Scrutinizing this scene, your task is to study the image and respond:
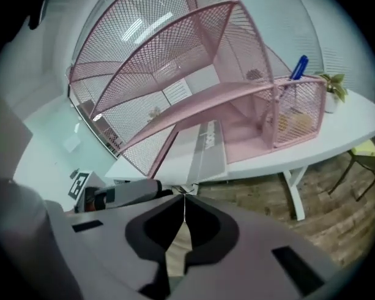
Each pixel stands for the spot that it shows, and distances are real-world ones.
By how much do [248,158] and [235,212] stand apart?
0.075m

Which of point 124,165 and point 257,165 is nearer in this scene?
point 257,165

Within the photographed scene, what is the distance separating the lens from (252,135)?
0.434 ft

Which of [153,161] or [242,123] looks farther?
[153,161]

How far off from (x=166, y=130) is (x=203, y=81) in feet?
1.581

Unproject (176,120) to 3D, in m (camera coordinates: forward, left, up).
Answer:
(0.093, 0.011, 0.030)

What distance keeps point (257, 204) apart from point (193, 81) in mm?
1043

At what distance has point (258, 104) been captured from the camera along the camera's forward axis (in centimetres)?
10.3

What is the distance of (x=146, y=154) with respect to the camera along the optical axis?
0.651 ft

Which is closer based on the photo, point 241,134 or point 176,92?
point 241,134

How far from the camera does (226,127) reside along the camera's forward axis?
18.5 centimetres

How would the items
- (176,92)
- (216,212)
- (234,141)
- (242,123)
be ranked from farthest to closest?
(176,92)
(242,123)
(234,141)
(216,212)

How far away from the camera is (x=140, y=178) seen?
20.5cm

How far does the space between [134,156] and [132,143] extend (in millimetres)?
53

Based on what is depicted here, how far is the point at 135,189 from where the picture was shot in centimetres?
10.7

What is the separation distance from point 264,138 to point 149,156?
223 millimetres

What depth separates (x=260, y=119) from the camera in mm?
111

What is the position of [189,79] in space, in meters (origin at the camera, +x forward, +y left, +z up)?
(0.539, -0.013, 0.475)

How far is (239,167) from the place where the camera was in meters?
0.108

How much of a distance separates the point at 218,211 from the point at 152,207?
55 millimetres

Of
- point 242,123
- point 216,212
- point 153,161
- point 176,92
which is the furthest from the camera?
point 176,92

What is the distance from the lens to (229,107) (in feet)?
0.853

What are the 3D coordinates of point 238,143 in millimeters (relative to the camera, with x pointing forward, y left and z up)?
(137, -81, 10)
